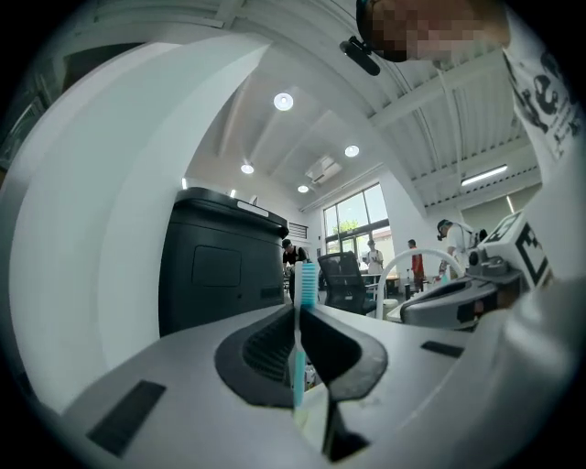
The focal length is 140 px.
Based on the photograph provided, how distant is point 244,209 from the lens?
1.457 ft

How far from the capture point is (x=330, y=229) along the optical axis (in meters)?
6.793

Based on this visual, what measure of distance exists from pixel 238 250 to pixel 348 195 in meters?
6.437

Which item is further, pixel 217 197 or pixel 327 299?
pixel 327 299

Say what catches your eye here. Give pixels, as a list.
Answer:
- teal toothbrush (298,353)

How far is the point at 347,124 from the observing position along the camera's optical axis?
1264 millimetres

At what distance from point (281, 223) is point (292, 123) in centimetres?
504.3

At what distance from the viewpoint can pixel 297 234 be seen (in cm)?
722.3

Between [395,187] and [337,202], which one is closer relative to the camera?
[395,187]

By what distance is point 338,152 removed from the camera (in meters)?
4.836

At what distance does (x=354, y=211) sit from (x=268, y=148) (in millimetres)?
4516

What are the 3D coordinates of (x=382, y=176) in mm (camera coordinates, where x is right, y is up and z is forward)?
(3545, 2354, 4753)

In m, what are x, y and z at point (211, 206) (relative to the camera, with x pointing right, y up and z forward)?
(-0.263, 0.090, 0.394)

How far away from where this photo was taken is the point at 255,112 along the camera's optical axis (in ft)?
12.086

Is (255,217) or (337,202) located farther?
(337,202)

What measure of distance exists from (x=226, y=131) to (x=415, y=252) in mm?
6337

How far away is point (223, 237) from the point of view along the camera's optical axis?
1.420 feet

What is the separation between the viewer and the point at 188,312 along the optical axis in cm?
30.0
